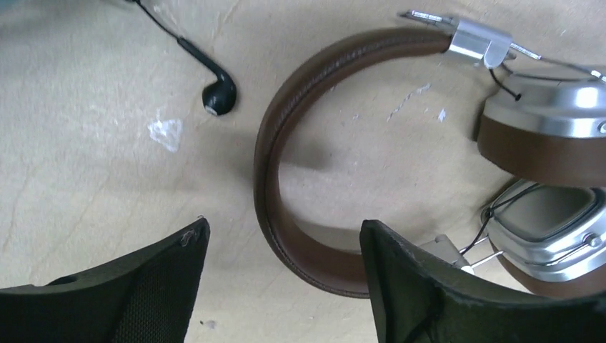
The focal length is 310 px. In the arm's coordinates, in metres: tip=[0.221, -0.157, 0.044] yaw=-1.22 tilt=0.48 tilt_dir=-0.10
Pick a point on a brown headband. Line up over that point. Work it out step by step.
Brown headband: at (329, 267)
Spot straight below the gripper: (281, 197)
Offset right in the picture ≈ 0.024 m
Offset up in the picture ≈ -0.041 m
Picture right, in the arm's axes = (cos(yaw), sin(yaw)) = (cos(-1.22), sin(-1.22)) = (0.344, -0.939)
Picture up, in the arm's axes = (-sin(yaw), cos(yaw)) = (0.939, 0.344)
Move = offset right · picture right + offset up · picture up = 0.024 · (0.344, -0.939) + (-0.041) · (0.939, 0.344) = (-0.030, -0.037) m
Target = tip + move = (0.221, -0.157) + (-0.030, -0.037) = (0.191, -0.194) m
Distance to move = √((-0.030)² + (-0.037)²) = 0.048 m
Lined up to begin with (within 0.02 m)? 0.048 ≥ 0.02, so no
